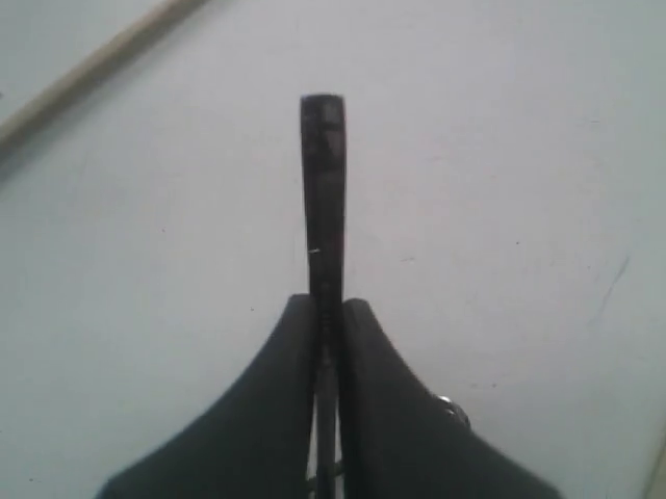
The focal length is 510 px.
What depth does the camera see pixel <222, 135> at?
218 mm
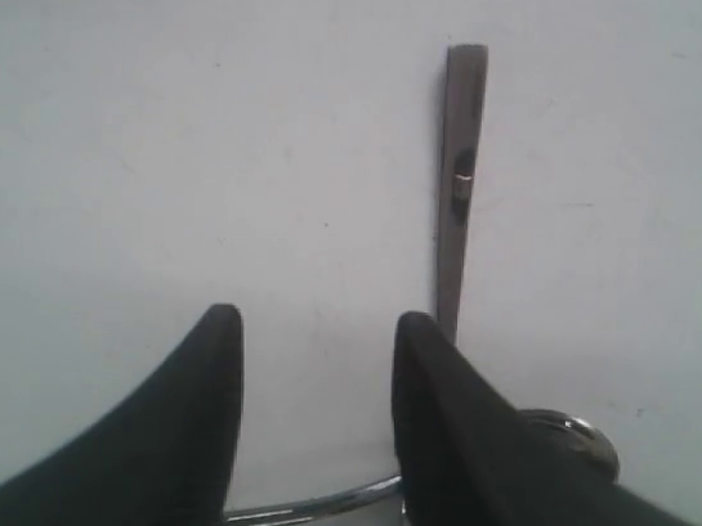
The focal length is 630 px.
What depth does the camera see pixel <477, 464> at?
75 mm
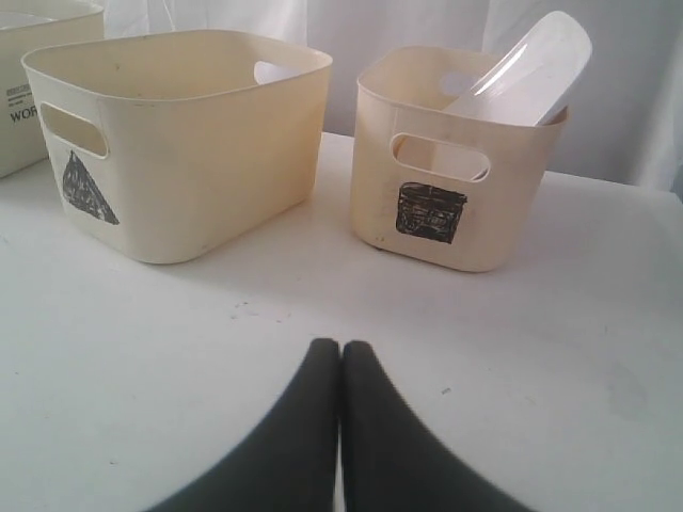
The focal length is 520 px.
What depth does the camera see pixel <514, 149> at?
390 mm
